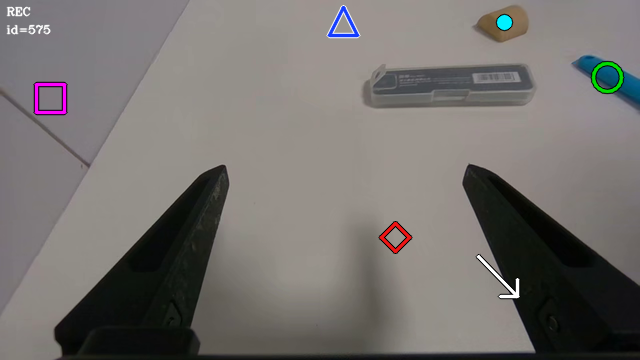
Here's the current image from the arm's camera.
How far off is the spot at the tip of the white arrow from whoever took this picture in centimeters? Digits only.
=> 8.9
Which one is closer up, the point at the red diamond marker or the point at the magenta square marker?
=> point at the red diamond marker
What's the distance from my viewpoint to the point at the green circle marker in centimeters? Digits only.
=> 24.6
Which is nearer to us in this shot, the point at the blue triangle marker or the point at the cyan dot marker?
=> point at the cyan dot marker
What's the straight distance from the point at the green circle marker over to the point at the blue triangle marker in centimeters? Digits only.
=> 24.6
